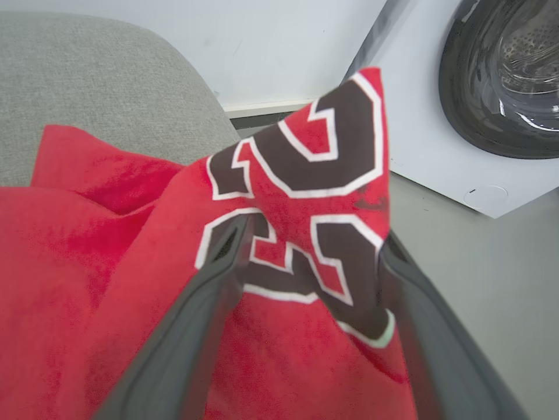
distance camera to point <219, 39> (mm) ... 474
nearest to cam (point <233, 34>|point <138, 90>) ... point <138, 90>
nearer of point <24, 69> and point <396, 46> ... point <24, 69>
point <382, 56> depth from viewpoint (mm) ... 520
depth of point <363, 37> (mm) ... 579
